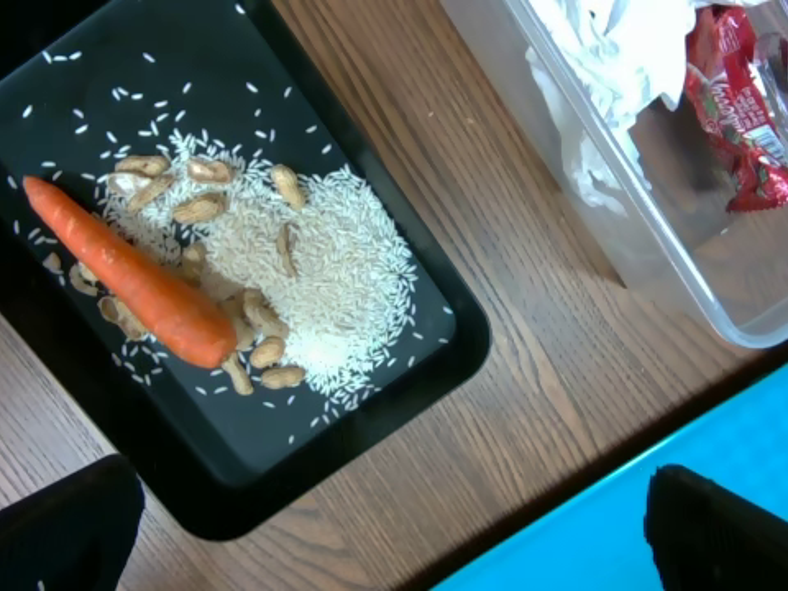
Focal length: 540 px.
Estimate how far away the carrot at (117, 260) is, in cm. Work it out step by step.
Physical span ≈ 13.7 cm
Edge pixels: (25, 178), (226, 357)
Span in the image = sqrt((226 - 25)^2 + (357 - 178)^2) = 269 px
Distance from the camera = focal length * physical span / span in the image = 540 * 13.7 / 269 = 27.5 cm
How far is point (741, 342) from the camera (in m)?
0.211
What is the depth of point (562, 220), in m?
0.302
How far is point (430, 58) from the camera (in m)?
0.286
